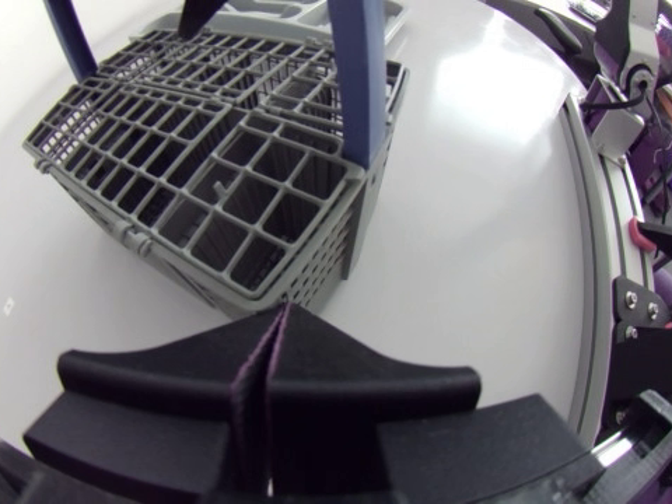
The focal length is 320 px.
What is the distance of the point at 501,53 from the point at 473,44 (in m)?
0.052

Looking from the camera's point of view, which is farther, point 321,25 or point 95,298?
point 321,25

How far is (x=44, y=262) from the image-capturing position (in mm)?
214

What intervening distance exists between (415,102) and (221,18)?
294 millimetres

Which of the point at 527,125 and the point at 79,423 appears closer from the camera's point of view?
the point at 79,423

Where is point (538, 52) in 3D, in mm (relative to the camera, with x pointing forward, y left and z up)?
(432, -408, 369)

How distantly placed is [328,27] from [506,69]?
27.9 cm

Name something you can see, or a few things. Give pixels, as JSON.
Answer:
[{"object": "basket", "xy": [217, 167]}]

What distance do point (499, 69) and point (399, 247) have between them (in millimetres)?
361

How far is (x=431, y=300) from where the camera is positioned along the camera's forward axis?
220 mm

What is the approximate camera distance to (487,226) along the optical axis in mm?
249

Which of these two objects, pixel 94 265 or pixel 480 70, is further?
pixel 480 70

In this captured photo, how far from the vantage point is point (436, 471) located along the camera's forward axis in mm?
33

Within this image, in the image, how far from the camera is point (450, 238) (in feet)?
0.796

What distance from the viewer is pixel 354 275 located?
22.6 centimetres

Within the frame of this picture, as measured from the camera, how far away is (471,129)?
30.3 centimetres

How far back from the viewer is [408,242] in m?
0.240

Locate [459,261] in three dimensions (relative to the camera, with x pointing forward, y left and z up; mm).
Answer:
(234, -97, -8)
